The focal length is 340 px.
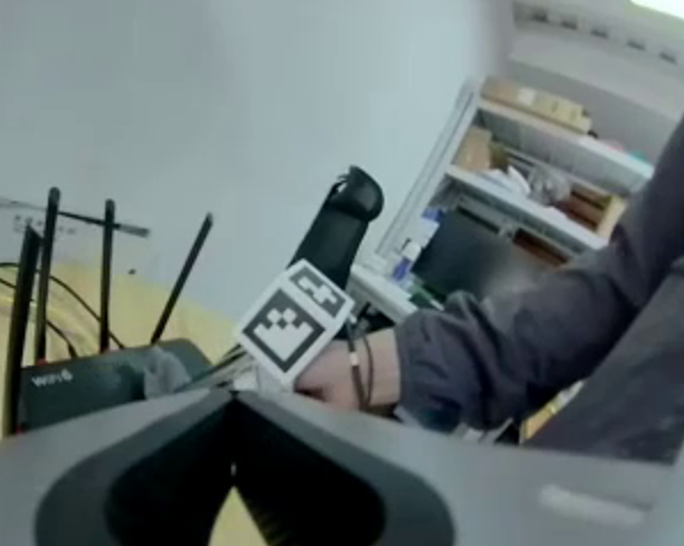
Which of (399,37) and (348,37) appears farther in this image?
(399,37)

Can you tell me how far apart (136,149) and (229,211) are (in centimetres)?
27.2

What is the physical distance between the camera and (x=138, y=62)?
401 millimetres

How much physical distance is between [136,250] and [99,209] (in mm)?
112

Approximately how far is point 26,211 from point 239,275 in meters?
0.55

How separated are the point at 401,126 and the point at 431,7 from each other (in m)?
0.53

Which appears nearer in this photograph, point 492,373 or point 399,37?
point 492,373

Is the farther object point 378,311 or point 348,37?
point 378,311

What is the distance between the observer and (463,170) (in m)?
1.93

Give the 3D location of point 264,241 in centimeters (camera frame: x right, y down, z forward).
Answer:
(-19.5, -8.1, 86.9)

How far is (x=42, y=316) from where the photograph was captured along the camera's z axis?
0.23 metres

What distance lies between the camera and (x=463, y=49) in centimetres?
165.1

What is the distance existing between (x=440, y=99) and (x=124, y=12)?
1.67 m

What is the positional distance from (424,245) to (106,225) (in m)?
1.69

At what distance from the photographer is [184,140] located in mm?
540

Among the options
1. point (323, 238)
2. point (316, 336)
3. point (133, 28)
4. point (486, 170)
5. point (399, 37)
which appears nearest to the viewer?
point (316, 336)

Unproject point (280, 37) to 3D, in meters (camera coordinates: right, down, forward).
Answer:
(-0.094, -0.453, 0.574)

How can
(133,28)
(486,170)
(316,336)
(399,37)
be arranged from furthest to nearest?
1. (486,170)
2. (399,37)
3. (133,28)
4. (316,336)

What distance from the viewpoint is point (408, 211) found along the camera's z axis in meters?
1.99

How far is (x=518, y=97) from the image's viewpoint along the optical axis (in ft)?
5.70

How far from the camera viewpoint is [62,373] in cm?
25.4

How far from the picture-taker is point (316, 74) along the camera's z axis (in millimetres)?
697

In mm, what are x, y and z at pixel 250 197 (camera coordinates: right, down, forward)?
(-201, -171, 750)
